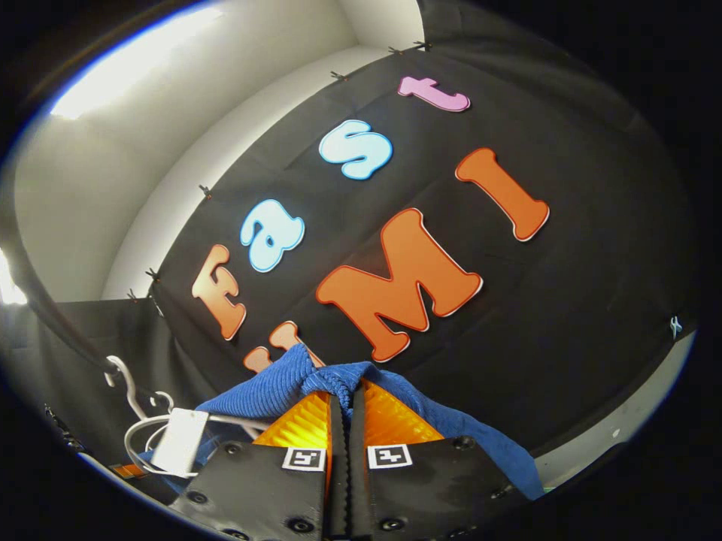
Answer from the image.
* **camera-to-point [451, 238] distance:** 616 millimeters.
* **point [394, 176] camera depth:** 681 millimeters.
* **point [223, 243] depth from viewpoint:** 827 millimeters.
